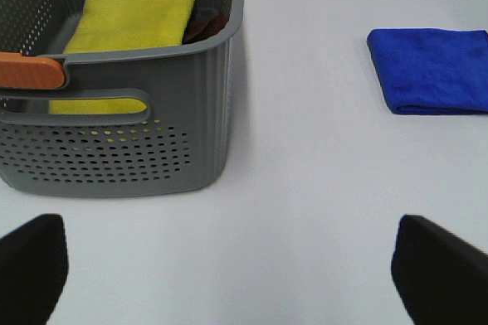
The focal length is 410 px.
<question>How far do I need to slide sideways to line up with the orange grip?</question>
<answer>left 13.1 cm</answer>
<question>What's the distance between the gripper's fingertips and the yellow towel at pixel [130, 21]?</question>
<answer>~45.0 cm</answer>
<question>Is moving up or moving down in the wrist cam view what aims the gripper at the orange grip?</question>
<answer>up</answer>
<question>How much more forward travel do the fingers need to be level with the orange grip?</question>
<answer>~15.1 cm</answer>
